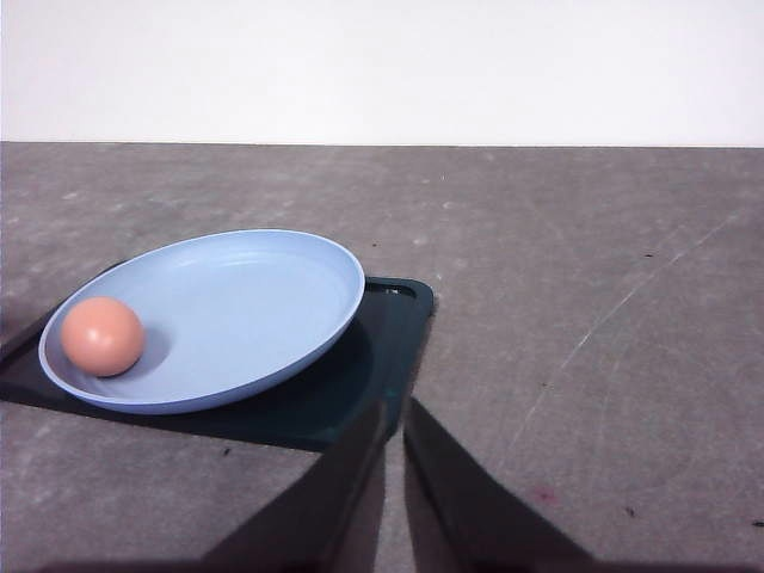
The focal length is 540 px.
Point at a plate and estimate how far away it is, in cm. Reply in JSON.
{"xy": [236, 309], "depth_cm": 37.9}
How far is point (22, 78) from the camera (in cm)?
77.1
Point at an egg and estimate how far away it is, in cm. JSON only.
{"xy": [102, 331], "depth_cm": 30.7}
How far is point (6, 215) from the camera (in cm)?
57.1
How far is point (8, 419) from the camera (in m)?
0.31
